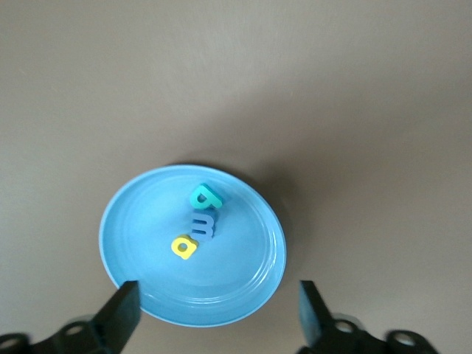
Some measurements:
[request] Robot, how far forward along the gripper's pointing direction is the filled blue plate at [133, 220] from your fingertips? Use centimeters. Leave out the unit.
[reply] 14.3
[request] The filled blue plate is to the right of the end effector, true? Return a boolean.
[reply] false
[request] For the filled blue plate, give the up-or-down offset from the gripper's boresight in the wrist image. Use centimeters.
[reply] up 0.6
